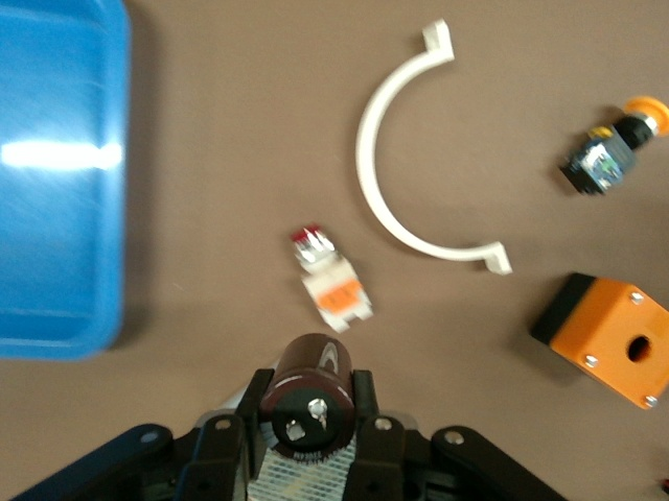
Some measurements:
Question: Give me the depth of the capacitor. Use centimetres. Don't guess: give "absent" if it isn't shown.
Answer: 12.9

Question: Estimate the distance from the camera to the spot at pixel (388, 399). Use centimetres.
Answer: 35.2

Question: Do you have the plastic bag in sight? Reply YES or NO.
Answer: NO.

Question: Which one's nearer, the spot at pixel (241, 287) or the spot at pixel (198, 459)?
Answer: spot at pixel (198, 459)

Question: Find the white-and-orange indicator and give the pixel. Don't guess: give "absent" if it isn't shown.
Answer: (329, 280)

